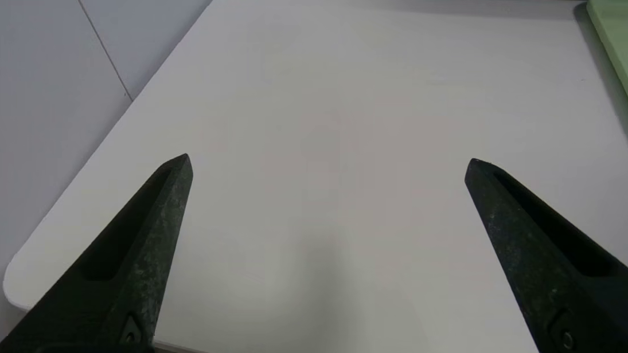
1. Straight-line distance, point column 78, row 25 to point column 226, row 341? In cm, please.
About 25.3 centimetres, straight-line.
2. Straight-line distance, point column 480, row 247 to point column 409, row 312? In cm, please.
About 6.4 centimetres, straight-line.
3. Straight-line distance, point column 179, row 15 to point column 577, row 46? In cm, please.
About 41.0 centimetres, straight-line.
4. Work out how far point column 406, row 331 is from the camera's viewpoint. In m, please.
0.202 metres.
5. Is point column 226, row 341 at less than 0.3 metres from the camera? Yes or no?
Yes.
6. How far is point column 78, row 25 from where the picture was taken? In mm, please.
It's 272 millimetres away.
